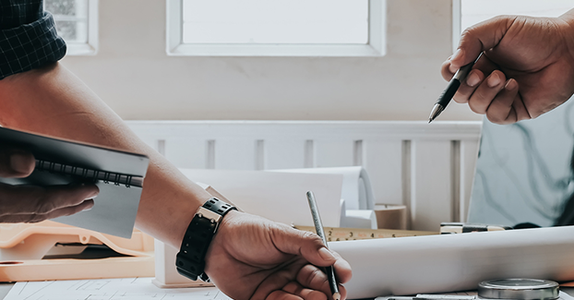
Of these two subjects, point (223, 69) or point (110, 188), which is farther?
point (223, 69)

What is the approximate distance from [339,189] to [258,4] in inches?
31.9

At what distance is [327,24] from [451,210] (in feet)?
1.90

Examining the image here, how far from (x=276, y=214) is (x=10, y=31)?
479mm

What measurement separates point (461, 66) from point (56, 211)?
533 millimetres

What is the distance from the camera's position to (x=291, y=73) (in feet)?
5.79

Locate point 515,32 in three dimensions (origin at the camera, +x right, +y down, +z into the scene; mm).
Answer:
(297, -152, 890)

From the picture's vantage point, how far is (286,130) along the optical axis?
1.65 meters

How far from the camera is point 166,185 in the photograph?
34.5 inches

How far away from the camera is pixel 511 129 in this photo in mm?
1499

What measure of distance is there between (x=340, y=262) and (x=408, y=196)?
35.5 inches

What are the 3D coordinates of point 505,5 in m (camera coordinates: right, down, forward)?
(0.56, -0.37, 1.77)

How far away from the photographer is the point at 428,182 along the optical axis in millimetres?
1659

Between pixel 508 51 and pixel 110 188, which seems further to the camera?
pixel 508 51

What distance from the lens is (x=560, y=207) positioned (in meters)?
1.41

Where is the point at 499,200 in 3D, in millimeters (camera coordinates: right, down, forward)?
(453, 108, 1468)

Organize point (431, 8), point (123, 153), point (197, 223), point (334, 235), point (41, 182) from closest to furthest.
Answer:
point (123, 153) < point (41, 182) < point (197, 223) < point (334, 235) < point (431, 8)

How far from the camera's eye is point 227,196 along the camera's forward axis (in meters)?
1.09

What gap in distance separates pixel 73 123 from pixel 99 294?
23 cm

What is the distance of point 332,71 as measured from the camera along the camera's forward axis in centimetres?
176

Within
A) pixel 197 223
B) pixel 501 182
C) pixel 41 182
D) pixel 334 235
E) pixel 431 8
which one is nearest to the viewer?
pixel 41 182

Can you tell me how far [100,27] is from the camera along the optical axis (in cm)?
174

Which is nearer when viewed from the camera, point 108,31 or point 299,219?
point 299,219
